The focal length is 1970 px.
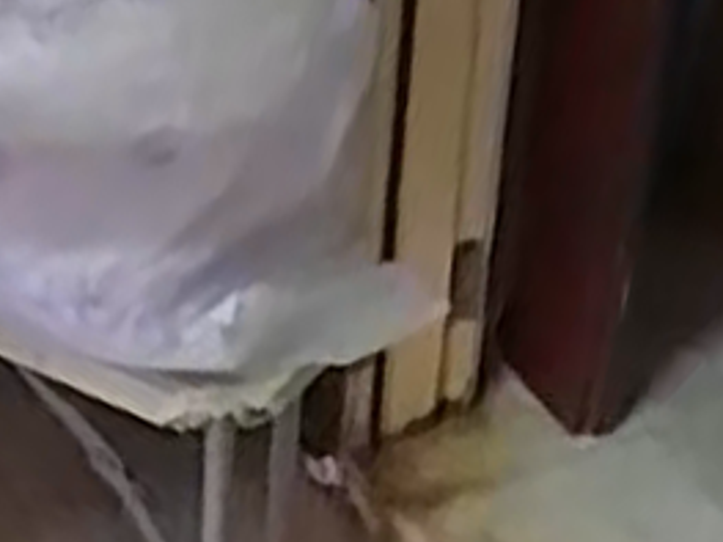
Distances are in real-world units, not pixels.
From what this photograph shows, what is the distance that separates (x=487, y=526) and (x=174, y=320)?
51.0cm

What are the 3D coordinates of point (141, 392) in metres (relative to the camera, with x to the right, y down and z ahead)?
(-0.160, 0.088, 1.425)

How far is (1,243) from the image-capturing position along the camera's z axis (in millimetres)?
1347

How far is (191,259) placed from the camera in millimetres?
1404

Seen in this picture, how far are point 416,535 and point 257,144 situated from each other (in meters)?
0.474

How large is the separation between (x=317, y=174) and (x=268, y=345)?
0.132 metres

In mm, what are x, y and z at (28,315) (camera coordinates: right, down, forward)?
(-230, 30, 1357)

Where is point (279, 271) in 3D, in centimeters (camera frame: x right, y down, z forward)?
(-5.8, 0.0, 138.9)

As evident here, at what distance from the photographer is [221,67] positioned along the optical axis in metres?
1.452

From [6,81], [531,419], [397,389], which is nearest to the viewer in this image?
[6,81]

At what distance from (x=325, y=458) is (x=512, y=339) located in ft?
1.343

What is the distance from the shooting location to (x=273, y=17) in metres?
1.392

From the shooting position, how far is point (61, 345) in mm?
1368

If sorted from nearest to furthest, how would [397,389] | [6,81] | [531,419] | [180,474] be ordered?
[6,81] < [180,474] < [397,389] < [531,419]

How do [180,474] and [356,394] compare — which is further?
[356,394]

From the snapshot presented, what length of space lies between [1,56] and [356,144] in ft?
1.100

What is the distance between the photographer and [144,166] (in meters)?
1.376

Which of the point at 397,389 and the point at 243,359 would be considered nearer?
the point at 243,359

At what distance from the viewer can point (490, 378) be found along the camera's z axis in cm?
203.0

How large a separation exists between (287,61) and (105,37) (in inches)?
5.77

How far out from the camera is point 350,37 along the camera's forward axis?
4.491 feet

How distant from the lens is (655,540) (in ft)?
5.673

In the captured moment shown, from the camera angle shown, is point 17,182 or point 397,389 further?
point 397,389
